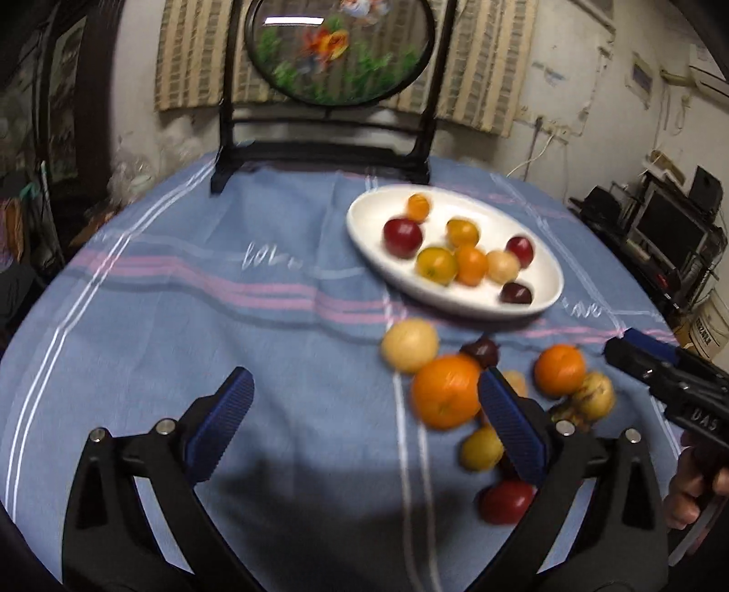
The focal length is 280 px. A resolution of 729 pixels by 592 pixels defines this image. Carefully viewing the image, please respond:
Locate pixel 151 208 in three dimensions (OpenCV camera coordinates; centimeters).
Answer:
(-29.3, -10.9, 29.1)

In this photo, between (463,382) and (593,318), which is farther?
(593,318)

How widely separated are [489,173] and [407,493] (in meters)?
0.68

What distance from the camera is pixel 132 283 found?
0.640 ft

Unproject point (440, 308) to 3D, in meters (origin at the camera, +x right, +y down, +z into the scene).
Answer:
(0.067, 0.018, 0.241)

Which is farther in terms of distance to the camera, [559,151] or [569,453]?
[559,151]

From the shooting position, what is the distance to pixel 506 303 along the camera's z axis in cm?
23.5

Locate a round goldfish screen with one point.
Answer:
(337, 46)

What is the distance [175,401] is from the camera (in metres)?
0.14

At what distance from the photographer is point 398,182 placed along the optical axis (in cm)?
48.1

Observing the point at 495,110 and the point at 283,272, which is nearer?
the point at 283,272

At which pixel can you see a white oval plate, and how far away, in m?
(538, 272), 0.295 m

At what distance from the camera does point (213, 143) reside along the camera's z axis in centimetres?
94.3

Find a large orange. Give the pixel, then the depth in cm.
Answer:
(448,392), 14.2 cm

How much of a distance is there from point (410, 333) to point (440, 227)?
0.21 m

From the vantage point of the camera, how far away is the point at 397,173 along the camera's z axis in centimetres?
51.3

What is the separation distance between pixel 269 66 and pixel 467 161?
3.139ft

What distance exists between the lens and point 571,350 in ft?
0.58

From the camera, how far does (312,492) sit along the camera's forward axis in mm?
117

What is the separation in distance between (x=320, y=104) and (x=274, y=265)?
302 millimetres
